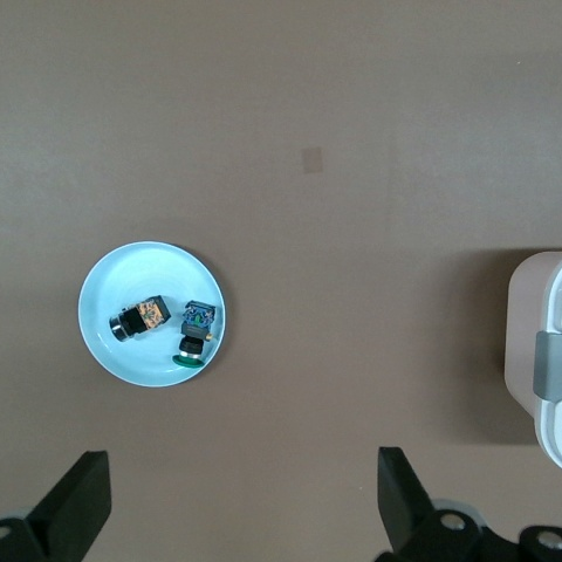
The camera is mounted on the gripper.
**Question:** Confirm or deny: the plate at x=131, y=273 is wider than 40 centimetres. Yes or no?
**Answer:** no

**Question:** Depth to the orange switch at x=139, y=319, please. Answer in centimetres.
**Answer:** 55.3 centimetres

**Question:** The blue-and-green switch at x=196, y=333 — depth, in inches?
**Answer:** 21.8 inches

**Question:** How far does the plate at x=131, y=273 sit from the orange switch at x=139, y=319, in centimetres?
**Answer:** 6.1 centimetres

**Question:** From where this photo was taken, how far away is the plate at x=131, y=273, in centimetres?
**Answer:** 57.2 centimetres

